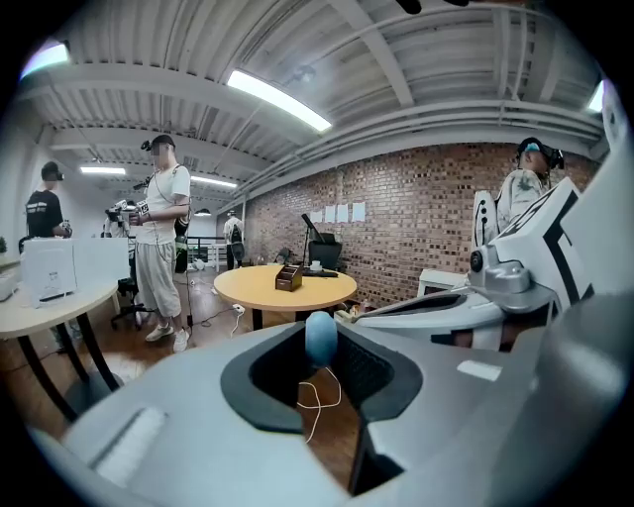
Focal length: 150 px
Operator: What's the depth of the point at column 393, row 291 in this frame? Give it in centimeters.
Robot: 190.8cm.
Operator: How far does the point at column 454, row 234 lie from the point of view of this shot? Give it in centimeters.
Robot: About 139.2cm from the camera.
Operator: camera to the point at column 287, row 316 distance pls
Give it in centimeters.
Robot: That's 192.5cm.
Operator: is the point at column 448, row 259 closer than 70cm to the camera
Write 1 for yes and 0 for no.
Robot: 0
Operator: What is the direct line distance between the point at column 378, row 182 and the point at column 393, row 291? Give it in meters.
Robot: I'd say 1.595m.
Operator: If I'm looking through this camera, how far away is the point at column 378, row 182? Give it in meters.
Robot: It's roughly 2.008m from the lens.
